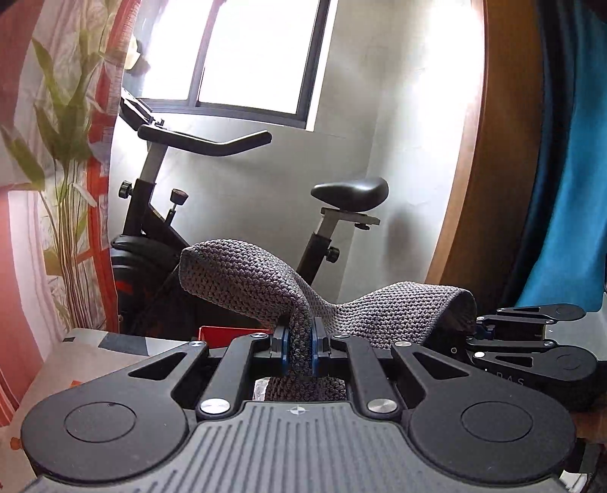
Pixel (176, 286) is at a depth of 807 mm.
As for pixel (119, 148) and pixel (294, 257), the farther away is pixel (294, 257).
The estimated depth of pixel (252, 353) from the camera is 92 mm.
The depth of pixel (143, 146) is 896 mm.
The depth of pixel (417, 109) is 791 mm.
